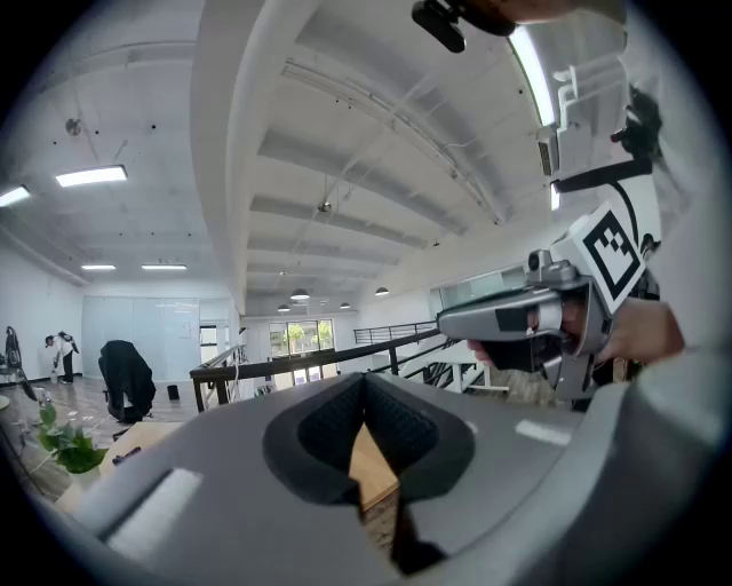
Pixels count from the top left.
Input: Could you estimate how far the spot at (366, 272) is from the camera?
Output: 21.7 ft
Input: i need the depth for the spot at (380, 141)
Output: 6.3 ft
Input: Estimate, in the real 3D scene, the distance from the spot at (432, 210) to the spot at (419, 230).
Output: 3.2 ft
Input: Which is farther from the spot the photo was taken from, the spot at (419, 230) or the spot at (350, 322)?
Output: the spot at (350, 322)
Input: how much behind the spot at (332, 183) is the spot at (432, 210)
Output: 3.6 ft
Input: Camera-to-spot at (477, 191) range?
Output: 8.5 ft
